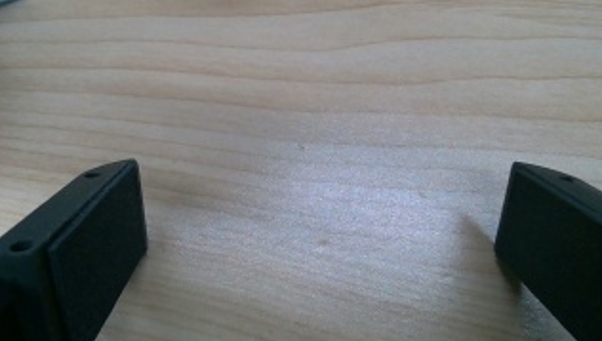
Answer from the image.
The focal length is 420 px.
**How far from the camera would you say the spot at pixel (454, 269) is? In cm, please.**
Depth: 9.7 cm.

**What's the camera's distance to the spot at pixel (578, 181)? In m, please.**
0.080 m or so.

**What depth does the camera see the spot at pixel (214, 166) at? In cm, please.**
Around 10.7 cm.

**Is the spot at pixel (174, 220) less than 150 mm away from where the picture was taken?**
yes

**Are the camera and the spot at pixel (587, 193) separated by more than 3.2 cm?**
yes

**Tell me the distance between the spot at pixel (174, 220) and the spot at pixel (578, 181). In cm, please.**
They're about 8.7 cm apart.

